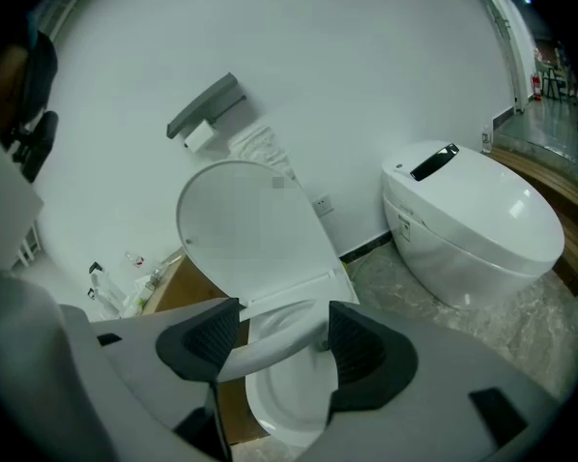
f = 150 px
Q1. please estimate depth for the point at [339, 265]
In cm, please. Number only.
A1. 38.5

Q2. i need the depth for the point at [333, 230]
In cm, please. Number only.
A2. 73.5

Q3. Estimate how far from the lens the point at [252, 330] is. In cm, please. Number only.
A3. 40.0

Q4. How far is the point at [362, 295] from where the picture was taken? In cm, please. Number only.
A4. 69.6

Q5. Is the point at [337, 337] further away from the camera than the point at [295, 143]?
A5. No

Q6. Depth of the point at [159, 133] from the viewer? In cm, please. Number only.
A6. 38.6

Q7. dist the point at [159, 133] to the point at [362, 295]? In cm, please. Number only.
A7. 118.5

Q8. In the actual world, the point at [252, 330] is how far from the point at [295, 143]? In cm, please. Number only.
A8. 66.0

